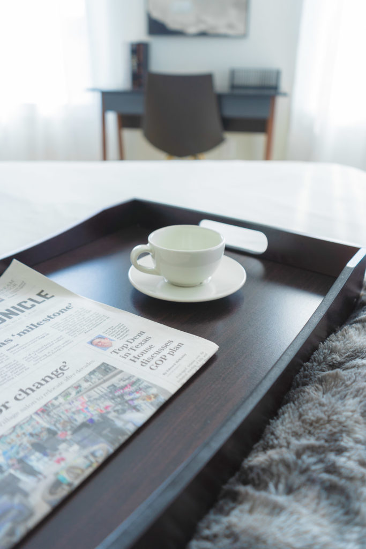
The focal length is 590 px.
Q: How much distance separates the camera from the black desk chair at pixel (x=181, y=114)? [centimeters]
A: 343.1cm or so.
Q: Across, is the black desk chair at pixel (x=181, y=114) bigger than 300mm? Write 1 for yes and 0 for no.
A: 1
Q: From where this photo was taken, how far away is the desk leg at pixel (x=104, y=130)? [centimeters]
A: 374.6cm or so.
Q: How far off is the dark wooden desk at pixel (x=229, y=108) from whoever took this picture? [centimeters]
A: I'd estimate 347.7cm.
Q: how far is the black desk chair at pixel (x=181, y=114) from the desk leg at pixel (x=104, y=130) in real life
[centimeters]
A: The distance is about 59.0cm.
